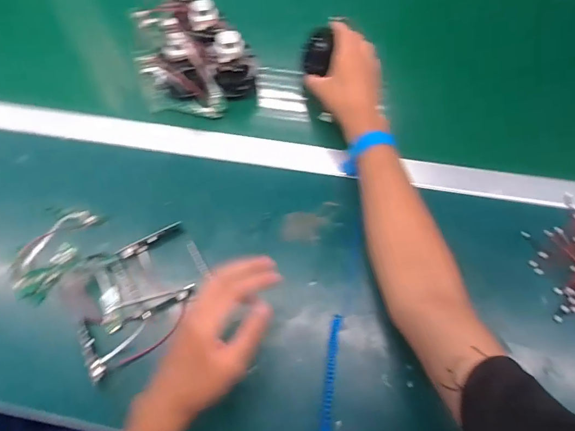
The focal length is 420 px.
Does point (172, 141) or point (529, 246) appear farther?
point (172, 141)

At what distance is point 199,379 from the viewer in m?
0.346

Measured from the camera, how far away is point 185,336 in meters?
0.354

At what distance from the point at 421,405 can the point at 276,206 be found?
10.85 inches

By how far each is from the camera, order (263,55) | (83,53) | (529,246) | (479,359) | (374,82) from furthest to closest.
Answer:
(83,53)
(263,55)
(374,82)
(529,246)
(479,359)

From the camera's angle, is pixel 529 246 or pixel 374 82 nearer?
pixel 529 246

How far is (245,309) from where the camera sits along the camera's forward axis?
36.9 cm

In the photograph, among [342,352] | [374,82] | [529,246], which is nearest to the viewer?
[342,352]

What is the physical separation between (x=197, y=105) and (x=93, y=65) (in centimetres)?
66.7

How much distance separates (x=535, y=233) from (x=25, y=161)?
69.3 centimetres

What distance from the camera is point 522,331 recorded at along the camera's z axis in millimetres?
477

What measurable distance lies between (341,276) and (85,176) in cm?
38.5

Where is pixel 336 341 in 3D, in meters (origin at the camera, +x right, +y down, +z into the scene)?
(0.054, 0.140, 0.468)

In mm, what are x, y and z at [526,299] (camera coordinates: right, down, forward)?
(270, 95, 486)

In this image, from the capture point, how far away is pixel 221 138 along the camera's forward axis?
23.35 inches

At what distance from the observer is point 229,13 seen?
93.3 cm

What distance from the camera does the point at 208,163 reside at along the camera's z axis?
586 millimetres

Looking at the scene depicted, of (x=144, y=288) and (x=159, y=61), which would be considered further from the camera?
(x=159, y=61)

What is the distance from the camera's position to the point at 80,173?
593mm

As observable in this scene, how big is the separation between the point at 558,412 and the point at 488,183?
335 millimetres

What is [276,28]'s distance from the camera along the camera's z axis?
91.5 centimetres

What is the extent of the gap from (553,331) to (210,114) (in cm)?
51.0

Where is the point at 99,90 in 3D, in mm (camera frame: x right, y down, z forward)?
(-520, -348, 1145)
